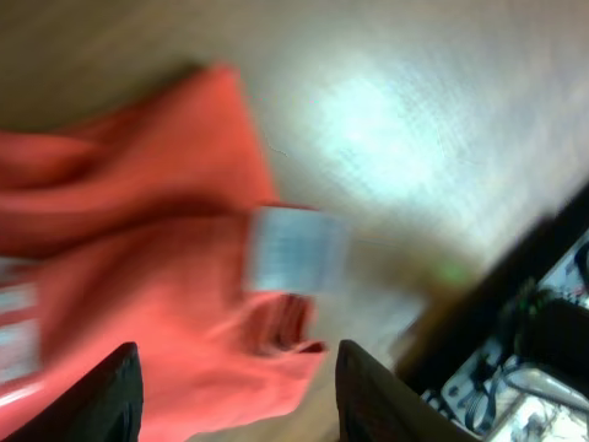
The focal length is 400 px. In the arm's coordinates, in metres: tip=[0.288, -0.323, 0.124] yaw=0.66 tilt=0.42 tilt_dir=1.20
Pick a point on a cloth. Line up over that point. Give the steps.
Cloth: pixel (122, 198)
Going straight down, the gripper lands at: (169, 255)
Offset right in the image ≈ -0.017 m
Offset up in the image ≈ 0.022 m
Image right, in the arm's axes = (cos(yaw), sin(yaw)) = (cos(0.66), sin(0.66)) = (0.790, 0.613)
Image up, in the arm's axes = (-sin(yaw), cos(yaw)) = (-0.613, 0.790)
Move = offset right · image right + offset up · image up = -0.017 · (0.790, 0.613) + 0.022 · (-0.613, 0.790) = (-0.027, 0.007) m
Target = tip + move = (0.288, -0.323) + (-0.027, 0.007) = (0.261, -0.316) m
Length of the move = √((-0.027)² + 0.007²) = 0.028 m
Lined up to begin with (within 0.02 m)? 0.028 ≥ 0.02, so no
